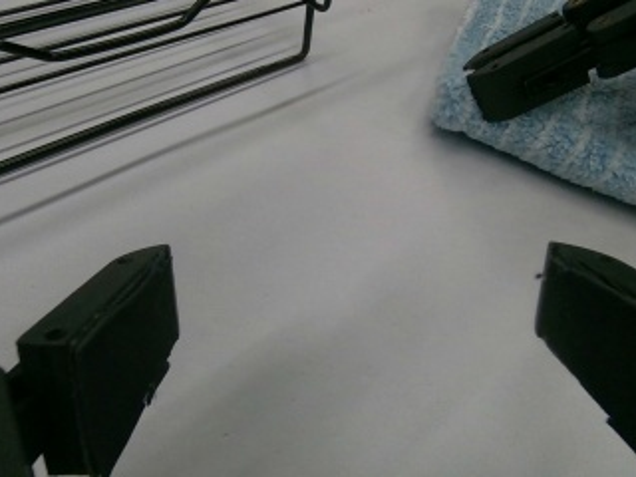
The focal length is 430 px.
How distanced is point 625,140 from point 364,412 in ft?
0.522

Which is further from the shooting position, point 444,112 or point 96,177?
point 444,112

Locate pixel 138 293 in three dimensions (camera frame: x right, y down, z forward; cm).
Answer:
(-3.2, 1.0, 7.5)

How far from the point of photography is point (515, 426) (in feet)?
0.417

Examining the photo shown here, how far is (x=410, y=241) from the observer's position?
0.166 metres

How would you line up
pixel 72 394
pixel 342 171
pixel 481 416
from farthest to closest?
pixel 342 171 → pixel 481 416 → pixel 72 394

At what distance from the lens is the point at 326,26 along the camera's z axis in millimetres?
257

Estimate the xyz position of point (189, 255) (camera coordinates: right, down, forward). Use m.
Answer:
(-0.046, 0.006, 0.154)

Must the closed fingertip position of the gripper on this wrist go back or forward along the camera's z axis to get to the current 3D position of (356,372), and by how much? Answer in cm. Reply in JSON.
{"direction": "forward", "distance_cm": 2.1}

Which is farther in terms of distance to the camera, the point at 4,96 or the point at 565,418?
the point at 4,96

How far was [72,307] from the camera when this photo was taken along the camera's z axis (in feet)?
0.223

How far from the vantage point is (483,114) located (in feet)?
0.608

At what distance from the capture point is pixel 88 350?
6.1cm

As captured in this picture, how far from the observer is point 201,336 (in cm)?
13.6

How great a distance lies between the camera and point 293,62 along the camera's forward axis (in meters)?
0.230

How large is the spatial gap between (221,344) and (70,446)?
74 mm

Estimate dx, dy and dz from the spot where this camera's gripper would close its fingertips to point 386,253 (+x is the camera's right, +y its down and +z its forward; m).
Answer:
(0.017, -0.001, 0.049)

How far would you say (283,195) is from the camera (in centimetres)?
17.4

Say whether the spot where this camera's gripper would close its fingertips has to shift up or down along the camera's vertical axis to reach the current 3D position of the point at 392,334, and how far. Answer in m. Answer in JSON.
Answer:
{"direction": "down", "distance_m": 0.025}

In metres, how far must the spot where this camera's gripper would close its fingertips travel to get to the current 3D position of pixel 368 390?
0.044

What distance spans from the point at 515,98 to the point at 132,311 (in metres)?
0.168

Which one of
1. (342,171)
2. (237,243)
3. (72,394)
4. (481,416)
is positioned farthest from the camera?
(342,171)

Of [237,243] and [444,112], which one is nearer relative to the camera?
[237,243]

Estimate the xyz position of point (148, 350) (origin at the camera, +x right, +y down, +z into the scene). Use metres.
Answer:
(-0.031, 0.021, 0.078)

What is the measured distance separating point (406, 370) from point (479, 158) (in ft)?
0.361

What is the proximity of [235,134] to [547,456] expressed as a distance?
0.166 metres
